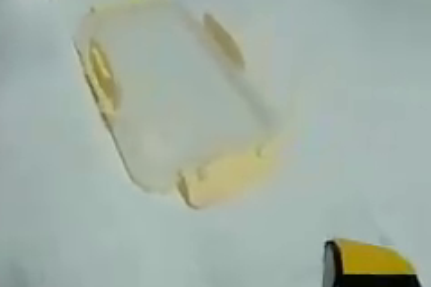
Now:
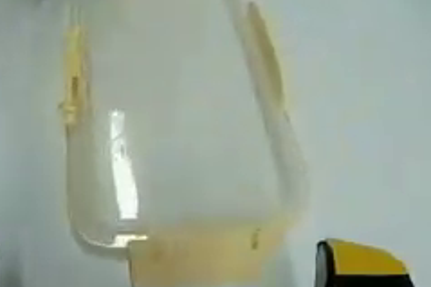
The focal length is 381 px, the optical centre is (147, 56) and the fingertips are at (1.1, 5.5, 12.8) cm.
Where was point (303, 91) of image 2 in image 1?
[258, 65]
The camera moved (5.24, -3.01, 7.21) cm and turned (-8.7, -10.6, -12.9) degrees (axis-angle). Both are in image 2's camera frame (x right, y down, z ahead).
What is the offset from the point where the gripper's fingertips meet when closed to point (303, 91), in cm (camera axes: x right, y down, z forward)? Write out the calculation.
Same point in image 1: (258, 65)
Lens distortion: noticeable, but triangulation still works here
With the camera's turn undone = (258, 65) rotated by (8.7, 10.6, 12.9) degrees = (341, 41)
Shift in y = 41 - 91 = -50 px
Pixels from centre = 41 - 56 = -15 px
Depth = (focal length × move down - pixels from centre × move ahead) / shift = (381 × (-3.01) - (-15) × 7.21) / (-50) = (-1146.81 - (-108.15)) / (-50) = -1038.66 / (-50) = 20.8 cm
Right of the camera ≈ 9.1 cm
Down from the camera ≈ 2.0 cm
From the fingertips = (right, down, depth) - fingertips = (9.1, 2.0, 20.8) - (1.1, 5.5, 12.8) = (8.0, -3.5, 8.0) cm
Is that point where the fingertips would close? no
